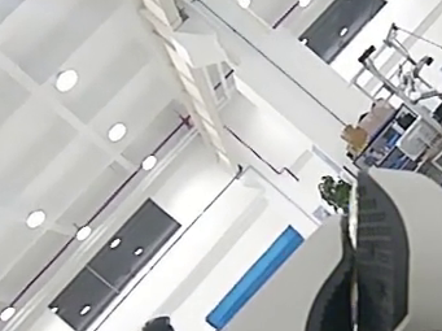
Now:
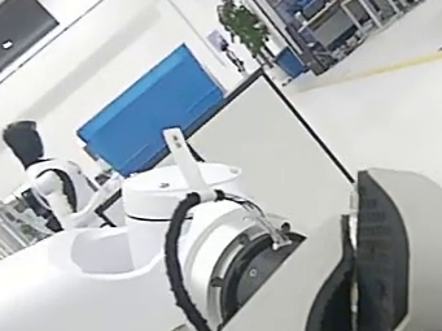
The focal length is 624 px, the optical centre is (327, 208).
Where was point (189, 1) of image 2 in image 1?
[293, 185]
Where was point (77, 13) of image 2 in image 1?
[195, 214]
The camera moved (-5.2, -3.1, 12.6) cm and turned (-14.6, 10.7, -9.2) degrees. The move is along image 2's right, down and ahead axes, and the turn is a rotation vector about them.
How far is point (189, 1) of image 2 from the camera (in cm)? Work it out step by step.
In image 1: (293, 185)
Lens distortion: small
Without the rotation = (293, 185) rotated by (14.6, -10.7, 9.2) degrees = (187, 2)
Disparity in x = 187 - 189 = -2 px, too small to triangulate
Depth by eye ≈ 684.6 cm
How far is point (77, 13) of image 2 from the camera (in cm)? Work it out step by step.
In image 1: (195, 214)
Lens distortion: too large to triangulate
Depth by eye ≈ 661.4 cm
